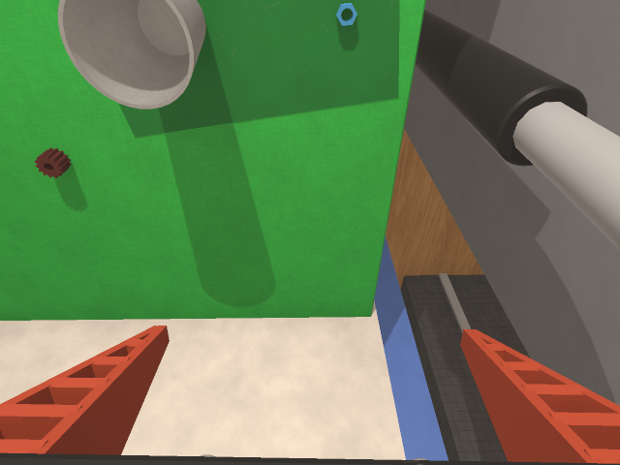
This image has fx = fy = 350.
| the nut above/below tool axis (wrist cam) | 13.6 cm up |
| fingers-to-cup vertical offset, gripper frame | 11.0 cm up |
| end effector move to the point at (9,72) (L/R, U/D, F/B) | 30.4 cm to the left, 9.2 cm up, 28.4 cm forward |
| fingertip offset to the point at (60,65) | 25.1 cm to the left, 9.8 cm up, 28.4 cm forward |
